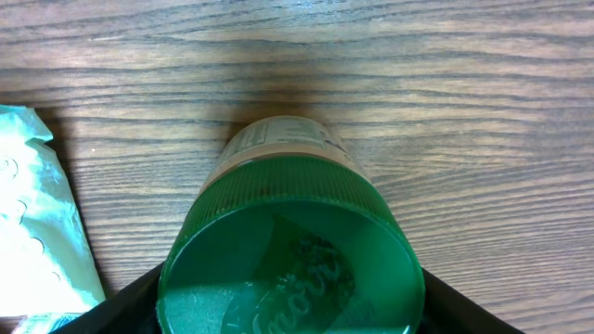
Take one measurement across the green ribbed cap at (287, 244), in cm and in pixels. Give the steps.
Real size ≈ 5.3 cm
Edges: (173, 245), (407, 243)
Apparent size = √((407 − 173)² + (245 − 243)²) = 234 px
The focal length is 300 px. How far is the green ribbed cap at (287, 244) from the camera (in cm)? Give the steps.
Distance = focal length × real size ÷ apparent size = 300 × 5.3 ÷ 234 = 6.8 cm
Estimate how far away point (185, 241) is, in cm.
6.6
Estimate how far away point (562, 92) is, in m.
0.142
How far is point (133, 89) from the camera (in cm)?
13.3
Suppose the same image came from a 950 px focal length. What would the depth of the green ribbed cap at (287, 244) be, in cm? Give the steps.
Distance = focal length × real size ÷ apparent size = 950 × 5.3 ÷ 234 = 21.5 cm
